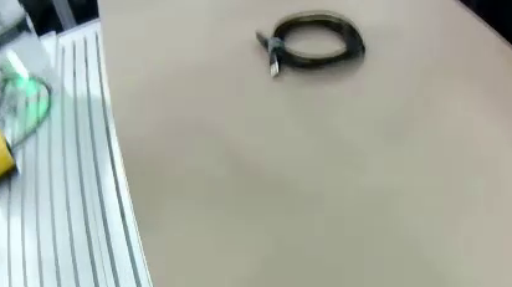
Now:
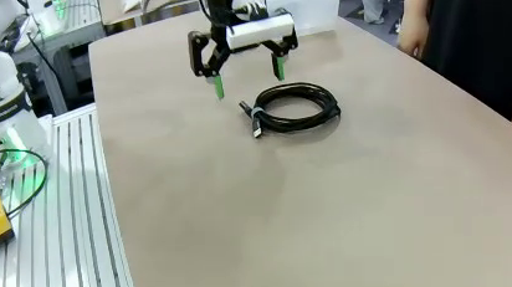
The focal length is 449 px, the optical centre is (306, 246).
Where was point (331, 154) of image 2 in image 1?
[352, 99]
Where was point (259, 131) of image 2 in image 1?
[276, 66]
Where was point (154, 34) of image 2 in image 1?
out of view
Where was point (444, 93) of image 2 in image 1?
[476, 35]
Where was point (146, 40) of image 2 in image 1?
out of view
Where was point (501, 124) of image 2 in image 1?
out of view
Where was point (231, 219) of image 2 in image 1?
[244, 171]
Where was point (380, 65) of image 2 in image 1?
out of view
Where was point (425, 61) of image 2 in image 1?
out of view
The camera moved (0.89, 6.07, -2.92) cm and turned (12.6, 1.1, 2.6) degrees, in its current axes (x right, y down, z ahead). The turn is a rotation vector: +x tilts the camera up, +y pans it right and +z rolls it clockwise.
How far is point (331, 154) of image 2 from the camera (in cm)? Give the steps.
Same point in image 1: (352, 99)
Lens distortion: too large to triangulate
Depth: about 60.0 cm
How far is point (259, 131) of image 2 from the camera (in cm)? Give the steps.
Same point in image 1: (276, 66)
Lens distortion: too large to triangulate
Depth: about 63.4 cm
